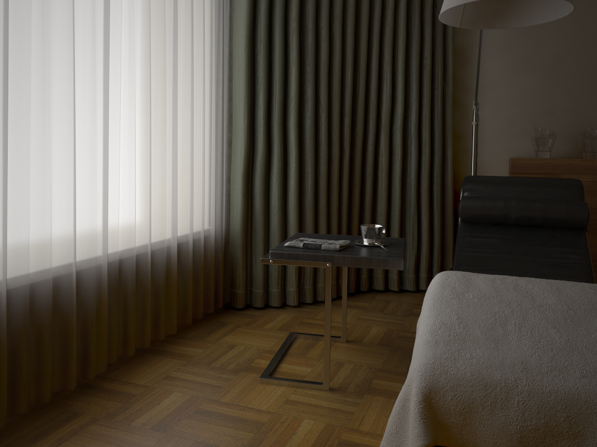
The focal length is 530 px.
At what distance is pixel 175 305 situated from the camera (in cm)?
252

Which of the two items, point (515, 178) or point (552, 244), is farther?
point (515, 178)

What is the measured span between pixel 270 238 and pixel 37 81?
1613 mm

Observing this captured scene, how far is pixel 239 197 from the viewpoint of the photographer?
2943 millimetres

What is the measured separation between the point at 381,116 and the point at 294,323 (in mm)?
1407

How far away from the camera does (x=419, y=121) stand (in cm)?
341

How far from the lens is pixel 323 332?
271 centimetres

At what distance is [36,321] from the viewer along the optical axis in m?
1.81

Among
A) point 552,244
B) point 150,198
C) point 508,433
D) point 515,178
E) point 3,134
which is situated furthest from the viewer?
point 515,178

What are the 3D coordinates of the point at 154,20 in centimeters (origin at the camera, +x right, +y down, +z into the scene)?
(-64, -90, 226)

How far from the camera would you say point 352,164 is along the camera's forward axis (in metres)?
3.28

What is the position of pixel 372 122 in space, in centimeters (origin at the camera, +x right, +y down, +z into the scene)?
(47, -64, 327)

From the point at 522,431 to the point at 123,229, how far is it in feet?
5.31

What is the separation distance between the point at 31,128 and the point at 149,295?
2.98 feet

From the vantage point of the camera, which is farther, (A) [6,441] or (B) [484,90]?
(B) [484,90]

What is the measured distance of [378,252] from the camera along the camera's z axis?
208cm

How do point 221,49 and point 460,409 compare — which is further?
point 221,49

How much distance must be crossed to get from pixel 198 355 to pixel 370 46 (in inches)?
82.0

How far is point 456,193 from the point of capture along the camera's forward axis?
3.73 m

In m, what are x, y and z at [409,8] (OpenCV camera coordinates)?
(0.71, -1.38, 3.28)

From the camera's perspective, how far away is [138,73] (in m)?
2.19

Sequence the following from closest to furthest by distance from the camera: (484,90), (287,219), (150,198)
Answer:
(150,198)
(287,219)
(484,90)

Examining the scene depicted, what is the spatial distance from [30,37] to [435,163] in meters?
2.53
